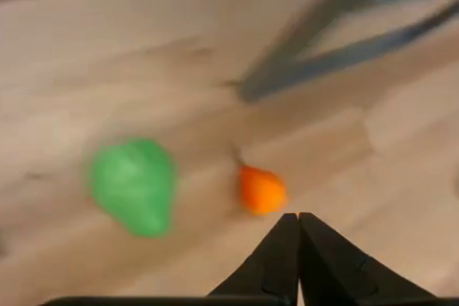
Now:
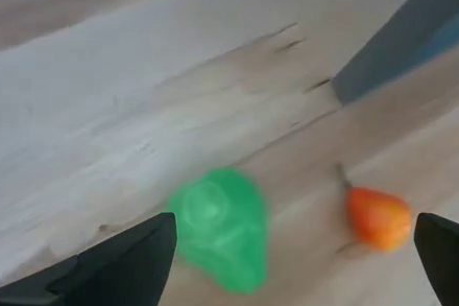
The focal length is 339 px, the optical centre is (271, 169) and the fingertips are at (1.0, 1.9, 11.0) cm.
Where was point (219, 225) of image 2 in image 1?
[135, 181]
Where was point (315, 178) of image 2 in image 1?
[216, 154]
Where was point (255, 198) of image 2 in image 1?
[167, 164]
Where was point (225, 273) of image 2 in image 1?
[136, 218]
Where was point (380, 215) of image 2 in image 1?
[263, 189]
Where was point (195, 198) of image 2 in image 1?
[117, 158]
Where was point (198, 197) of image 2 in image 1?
[120, 158]
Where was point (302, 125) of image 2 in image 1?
[209, 113]
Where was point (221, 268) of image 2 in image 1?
[133, 215]
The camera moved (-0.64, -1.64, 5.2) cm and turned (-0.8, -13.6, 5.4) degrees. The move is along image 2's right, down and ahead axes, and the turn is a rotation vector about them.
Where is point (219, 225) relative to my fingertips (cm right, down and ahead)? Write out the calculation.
In image 1: (135, 181)
Lens distortion: small
With the camera's turn undone = (135, 181) rotated by (0.8, 13.6, -5.4) degrees = (223, 184)
Shift in y = 184 - 225 = -41 px
Pixels from centre = 184 - 169 = 15 px
Depth = (focal length × move down - pixels from centre × move ahead) / shift = (339 × (-1.64) - 15 × 5.2) / (-41) = (-555.96 - 78) / (-41) = -633.96 / (-41) = 15.5 cm
Right of the camera = (x - centre x) × depth / focal length = (219 - 271) × 15.5 / 339 = -2.4 cm
Down from the camera = (y - centre y) × depth / focal length = (225 - 169) × 15.5 / 339 = 2.6 cm
From the fingertips = (right, down, depth) - fingertips = (-2.4, 2.6, 15.5) - (1.0, 1.9, 11.0) = (-3.4, 0.7, 4.5) cm
Is that point where the fingertips would close? no
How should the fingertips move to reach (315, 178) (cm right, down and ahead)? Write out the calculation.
In image 1: (216, 154)
Lens distortion: small
With the camera's turn undone = (216, 154) rotated by (0.8, 13.6, -5.4) degrees = (295, 151)
Shift in y = 151 - 178 = -27 px
Pixels from centre = 151 - 169 = -18 px
Depth = (focal length × move down - pixels from centre × move ahead) / shift = (339 × (-1.64) - (-18) × 5.2) / (-27) = (-555.96 - (-93.6)) / (-27) = -462.36 / (-27) = 17.1 cm
Right of the camera = (x - centre x) × depth / focal length = (315 - 271) × 17.1 / 339 = 2.2 cm
Down from the camera = (y - centre y) × depth / focal length = (178 - 169) × 17.1 / 339 = 0.5 cm
From the fingertips = (right, down, depth) - fingertips = (2.2, 0.5, 17.1) - (1.0, 1.9, 11.0) = (1.2, -1.4, 6.1) cm
Is that point where the fingertips would close? no
